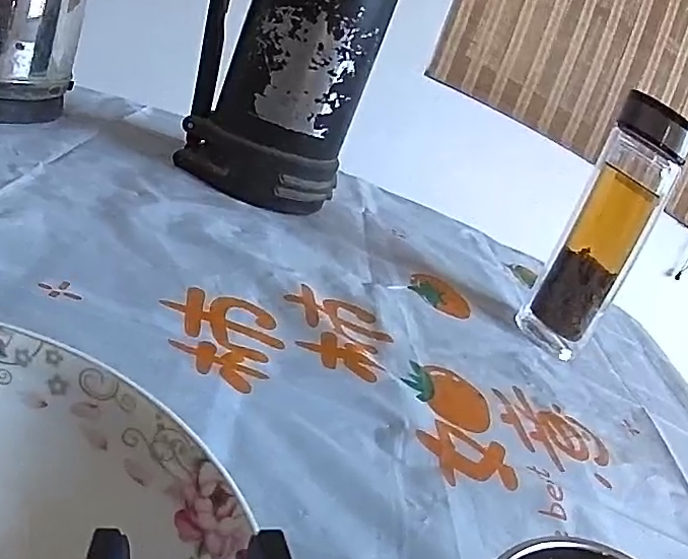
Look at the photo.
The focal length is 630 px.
Between the spot at pixel 458,160 and the spot at pixel 335,52, which is further from where the shot was taken?
=> spot at pixel 458,160
How far is the spot at pixel 71,329 from me, looking through this camera? I need it in cm. No need to be exact.
=> 24
Guess how far the spot at pixel 526,56 is from the lens. I need it in cm. No need to be exact.
=> 170
What is the distance between the camera and the spot at pixel 576,255? I need it in cm. No need to be exact.
=> 48
Could you tell me how far apart the spot at pixel 526,56 and the spot at pixel 397,402 really are? I need it in cm. No need to be exact.
=> 166
Calculate the distance from the spot at pixel 229,204 to the spot at pixel 335,52. I need it in cm. No need to be exact.
=> 14
Which is closer to where the photo was taken from, the spot at pixel 397,402 or the spot at pixel 229,204?
=> spot at pixel 397,402
Work out how far the spot at pixel 71,329 is from the spot at pixel 576,255. I need it in cm. No need to be exact.
=> 39
